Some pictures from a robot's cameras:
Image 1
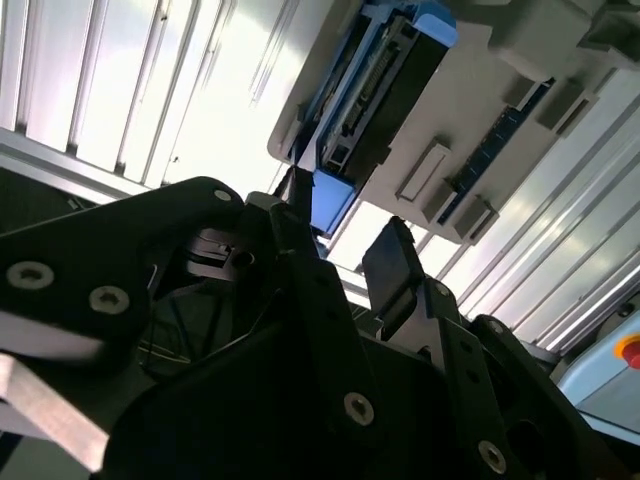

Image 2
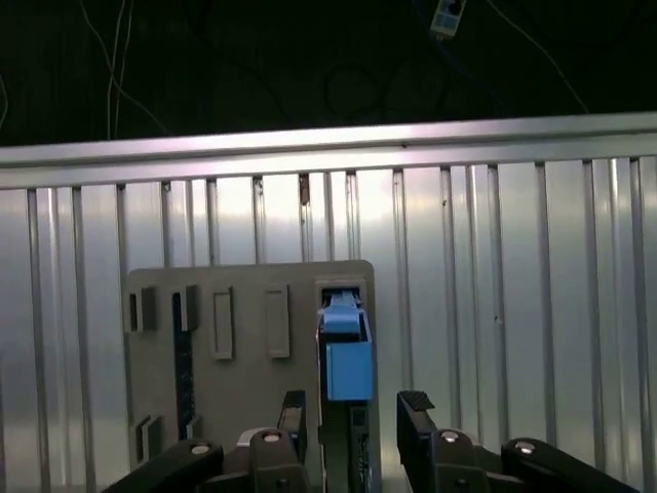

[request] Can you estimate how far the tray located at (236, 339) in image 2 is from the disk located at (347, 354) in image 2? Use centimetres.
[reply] 17.4
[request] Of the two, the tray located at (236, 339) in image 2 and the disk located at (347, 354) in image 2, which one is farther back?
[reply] tray
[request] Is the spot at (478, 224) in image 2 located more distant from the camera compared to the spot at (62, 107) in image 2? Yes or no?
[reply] No.
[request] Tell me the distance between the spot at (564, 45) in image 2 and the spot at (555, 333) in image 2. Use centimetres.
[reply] 115.0
